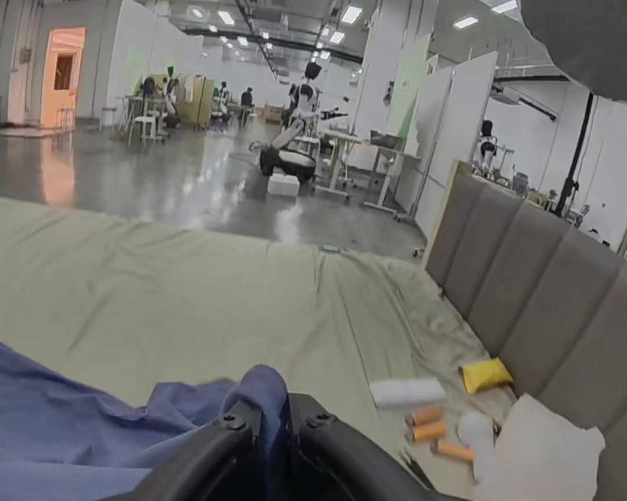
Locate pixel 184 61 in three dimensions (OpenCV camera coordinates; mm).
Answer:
(-2746, -4198, 6087)

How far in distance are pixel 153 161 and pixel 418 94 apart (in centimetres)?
336.0

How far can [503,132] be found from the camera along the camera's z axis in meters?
7.69

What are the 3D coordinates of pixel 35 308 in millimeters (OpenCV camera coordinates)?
(-536, 112, 476)

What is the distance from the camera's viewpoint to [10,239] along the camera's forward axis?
0.65 metres

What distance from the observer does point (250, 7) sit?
5.92 meters

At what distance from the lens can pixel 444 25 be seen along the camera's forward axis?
5.62m

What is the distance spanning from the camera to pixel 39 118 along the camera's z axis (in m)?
5.04

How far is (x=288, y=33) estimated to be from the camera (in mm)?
6262

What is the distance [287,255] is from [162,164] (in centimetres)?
346.1

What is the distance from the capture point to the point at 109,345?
1.553ft

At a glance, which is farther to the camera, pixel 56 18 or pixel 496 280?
pixel 56 18

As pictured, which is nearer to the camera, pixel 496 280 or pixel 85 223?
pixel 496 280

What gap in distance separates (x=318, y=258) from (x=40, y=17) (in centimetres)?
849.0

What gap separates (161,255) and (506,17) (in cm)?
805.2

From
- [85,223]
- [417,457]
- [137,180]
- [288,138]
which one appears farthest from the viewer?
[288,138]

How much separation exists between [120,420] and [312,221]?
2.63 m

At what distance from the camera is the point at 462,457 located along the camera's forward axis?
424 millimetres

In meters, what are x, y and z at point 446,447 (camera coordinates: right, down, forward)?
(0.217, 0.307, 0.435)

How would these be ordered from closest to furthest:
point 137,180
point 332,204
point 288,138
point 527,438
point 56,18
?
1. point 527,438
2. point 137,180
3. point 332,204
4. point 288,138
5. point 56,18

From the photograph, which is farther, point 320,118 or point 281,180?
point 320,118

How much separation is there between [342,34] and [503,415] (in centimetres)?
743.9

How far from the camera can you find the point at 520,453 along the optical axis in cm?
32.6
